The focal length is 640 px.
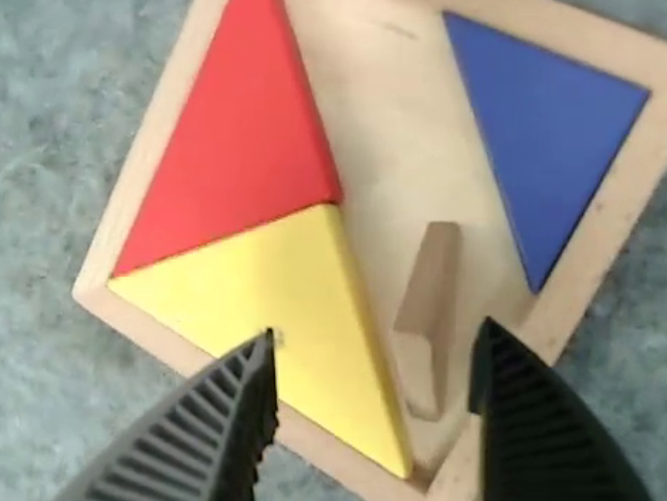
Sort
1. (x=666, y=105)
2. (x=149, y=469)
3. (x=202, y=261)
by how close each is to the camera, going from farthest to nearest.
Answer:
(x=202, y=261), (x=666, y=105), (x=149, y=469)

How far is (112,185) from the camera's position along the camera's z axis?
179 mm

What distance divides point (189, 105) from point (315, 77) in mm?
34

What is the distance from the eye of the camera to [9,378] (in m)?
0.19

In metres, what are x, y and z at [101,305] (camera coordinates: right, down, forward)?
(-0.065, 0.015, 0.178)

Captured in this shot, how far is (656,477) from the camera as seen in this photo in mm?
135

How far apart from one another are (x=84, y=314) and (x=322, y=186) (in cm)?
8.2

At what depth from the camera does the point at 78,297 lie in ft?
0.59

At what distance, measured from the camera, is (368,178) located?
0.16 meters

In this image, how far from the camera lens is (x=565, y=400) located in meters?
0.10

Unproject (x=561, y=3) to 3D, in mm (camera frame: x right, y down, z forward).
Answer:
(48, -53, 138)

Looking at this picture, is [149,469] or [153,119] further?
[153,119]

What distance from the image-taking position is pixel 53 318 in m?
0.19

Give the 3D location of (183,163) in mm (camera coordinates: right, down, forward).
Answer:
(-39, -23, 168)

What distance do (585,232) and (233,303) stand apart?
0.282 ft

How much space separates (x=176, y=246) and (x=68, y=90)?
5.6 cm

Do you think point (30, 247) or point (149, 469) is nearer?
point (149, 469)

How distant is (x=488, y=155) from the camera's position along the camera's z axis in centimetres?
14.5

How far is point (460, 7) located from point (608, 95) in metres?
0.04

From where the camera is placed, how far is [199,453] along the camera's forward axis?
0.306 ft

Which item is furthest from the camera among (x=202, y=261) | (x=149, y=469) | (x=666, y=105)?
(x=202, y=261)

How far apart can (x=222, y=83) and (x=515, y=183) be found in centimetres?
7.7
